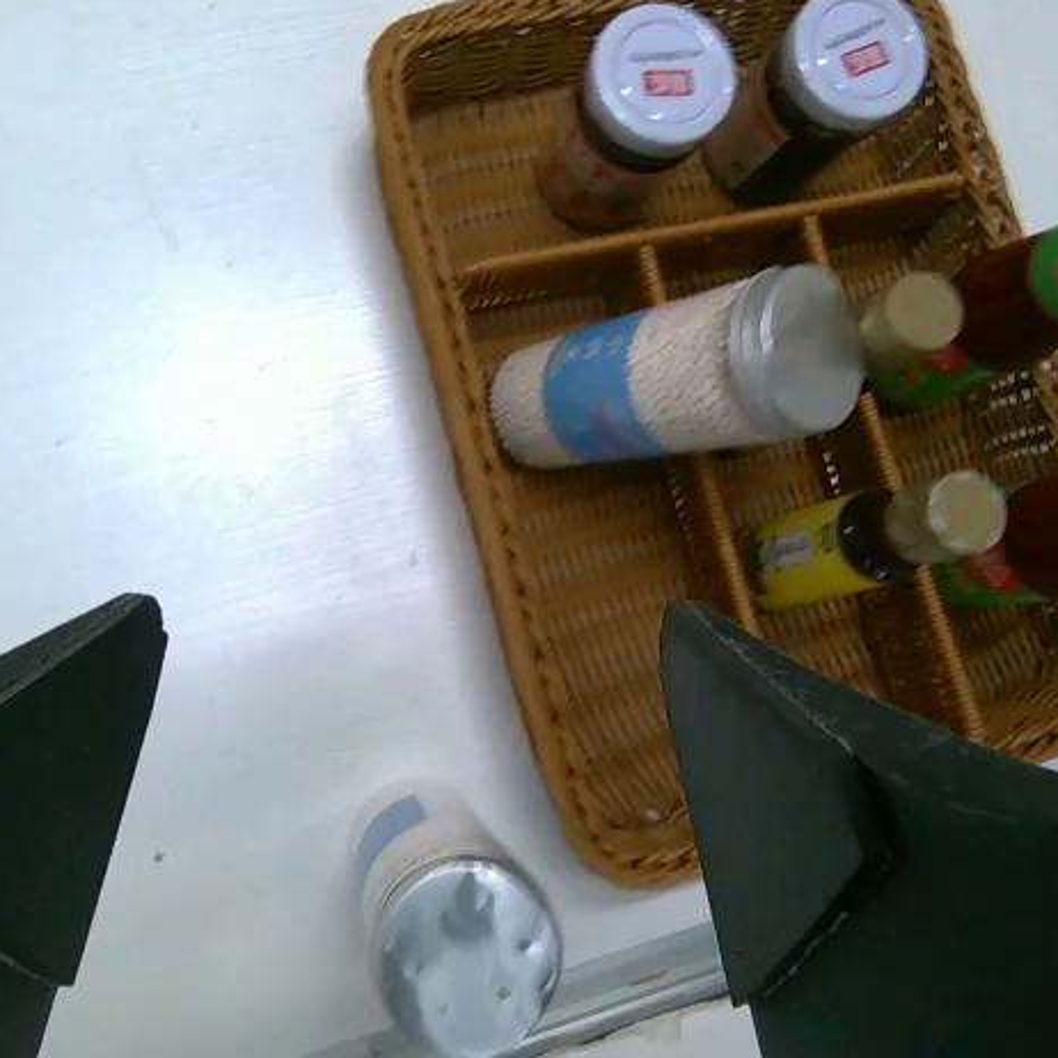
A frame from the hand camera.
I'd like to know the width of the small dark yellow-labelled bottle at [850, 543].
~3.5 cm
How wide does the hand have to open to take the jar at [656, 85]?
~5.4 cm
Which is closer: the jar at [656, 85], the wicker tray?
the jar
Using depth, how far is the wicker tray at [589, 548] from the jar at [656, 85]?
~20.5 cm
The small dark yellow-labelled bottle at [850, 543] is how far from the camera?
~34.0 cm
